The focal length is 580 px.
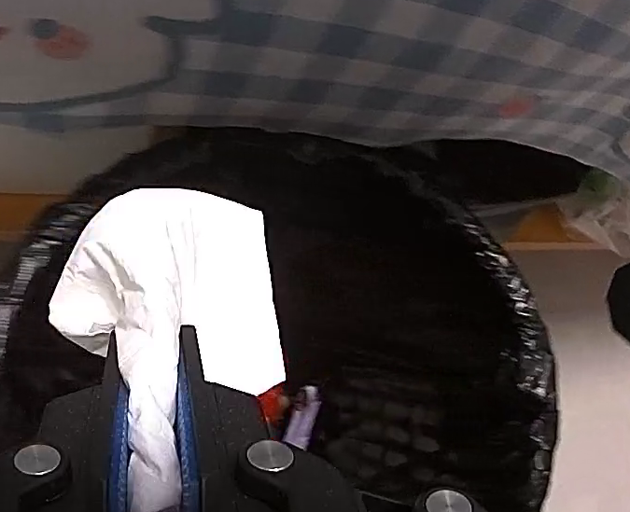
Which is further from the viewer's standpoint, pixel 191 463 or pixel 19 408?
pixel 19 408

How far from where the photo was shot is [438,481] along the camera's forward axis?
32.0cm

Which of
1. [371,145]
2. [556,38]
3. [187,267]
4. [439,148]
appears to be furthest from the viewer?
[439,148]

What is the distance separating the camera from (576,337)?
2.172 feet

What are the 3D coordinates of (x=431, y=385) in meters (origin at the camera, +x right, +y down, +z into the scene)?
(0.073, 0.077, 0.340)

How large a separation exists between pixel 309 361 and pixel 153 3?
32.7cm

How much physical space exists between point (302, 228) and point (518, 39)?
180 millimetres

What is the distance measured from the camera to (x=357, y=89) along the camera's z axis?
0.637 ft

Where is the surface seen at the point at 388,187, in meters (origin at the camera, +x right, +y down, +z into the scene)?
(0.038, -0.034, 0.290)

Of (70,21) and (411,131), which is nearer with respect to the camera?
(70,21)

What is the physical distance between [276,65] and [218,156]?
88 mm

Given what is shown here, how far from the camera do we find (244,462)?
0.077 meters

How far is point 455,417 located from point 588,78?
19.8 cm

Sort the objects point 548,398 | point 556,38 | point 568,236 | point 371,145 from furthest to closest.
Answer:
point 568,236 > point 548,398 > point 371,145 > point 556,38

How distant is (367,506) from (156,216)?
8.6 cm

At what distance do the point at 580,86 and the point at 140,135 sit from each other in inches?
7.61

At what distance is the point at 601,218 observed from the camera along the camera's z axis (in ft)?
1.410

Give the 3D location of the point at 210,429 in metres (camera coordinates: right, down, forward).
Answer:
(-0.015, 0.027, 0.086)

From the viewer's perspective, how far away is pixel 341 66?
179 mm

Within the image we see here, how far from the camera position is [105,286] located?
0.126m

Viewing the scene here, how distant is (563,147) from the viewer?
287mm

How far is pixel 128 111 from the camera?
0.185 meters
